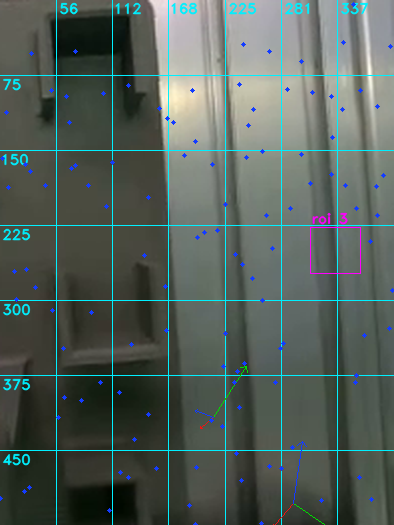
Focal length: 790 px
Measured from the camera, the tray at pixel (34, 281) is 306 millimetres away.
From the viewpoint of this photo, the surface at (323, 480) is 336 millimetres away.
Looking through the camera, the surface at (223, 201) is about 326 millimetres away.
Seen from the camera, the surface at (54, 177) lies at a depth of 305 millimetres.
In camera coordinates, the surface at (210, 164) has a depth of 323 millimetres.
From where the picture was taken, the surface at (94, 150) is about 308 millimetres away.
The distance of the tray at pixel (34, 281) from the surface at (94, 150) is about 57 millimetres.
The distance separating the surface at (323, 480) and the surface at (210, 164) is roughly 138 millimetres.
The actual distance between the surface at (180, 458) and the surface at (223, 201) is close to 105 millimetres.
